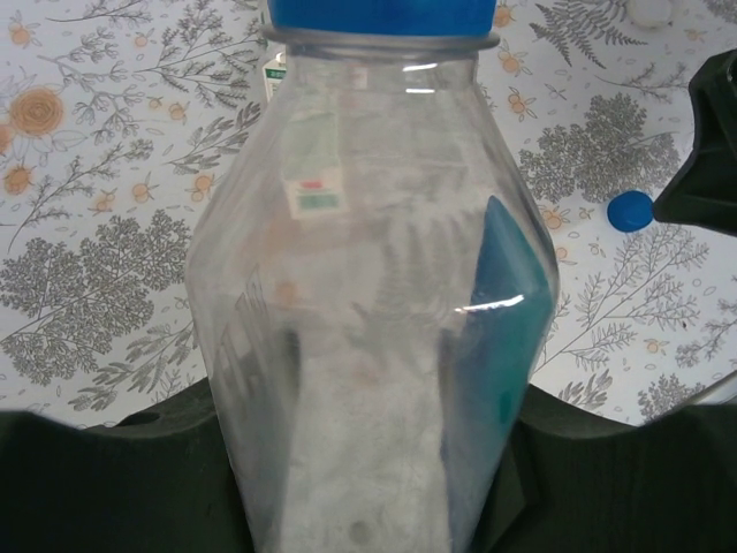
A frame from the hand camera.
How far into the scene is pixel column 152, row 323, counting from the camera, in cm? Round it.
33

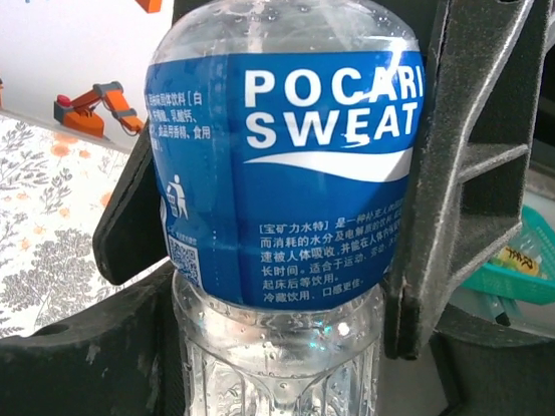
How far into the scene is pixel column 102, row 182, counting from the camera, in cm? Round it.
65

